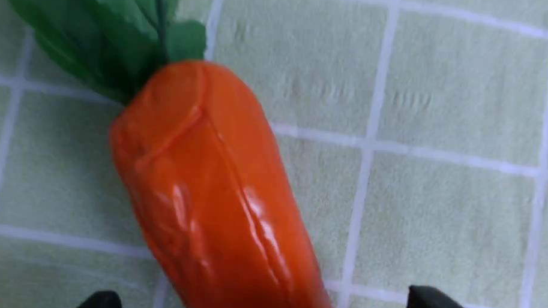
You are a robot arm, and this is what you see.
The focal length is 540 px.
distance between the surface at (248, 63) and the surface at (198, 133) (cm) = 4
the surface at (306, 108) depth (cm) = 16
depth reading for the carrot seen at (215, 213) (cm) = 12
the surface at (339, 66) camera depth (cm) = 16
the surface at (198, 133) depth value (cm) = 12
